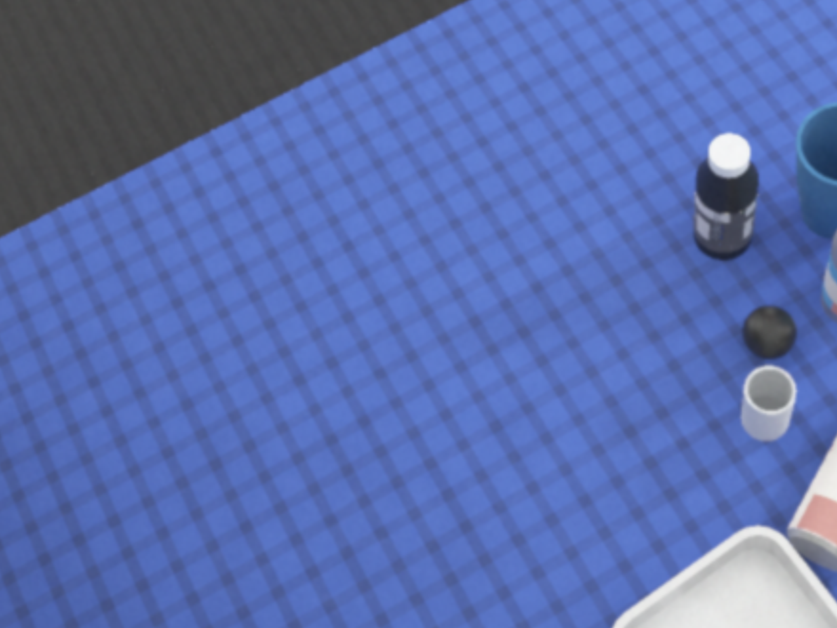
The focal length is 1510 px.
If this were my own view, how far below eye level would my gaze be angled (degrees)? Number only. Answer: 64
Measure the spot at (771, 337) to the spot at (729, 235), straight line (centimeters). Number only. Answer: 9
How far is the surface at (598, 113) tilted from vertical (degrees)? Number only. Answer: 90
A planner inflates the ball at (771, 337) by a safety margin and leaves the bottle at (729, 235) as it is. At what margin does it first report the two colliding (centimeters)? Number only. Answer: 6
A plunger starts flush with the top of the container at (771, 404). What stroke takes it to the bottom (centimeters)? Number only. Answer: 6
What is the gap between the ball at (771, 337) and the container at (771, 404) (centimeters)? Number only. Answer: 2
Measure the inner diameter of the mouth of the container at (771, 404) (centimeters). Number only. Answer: 3
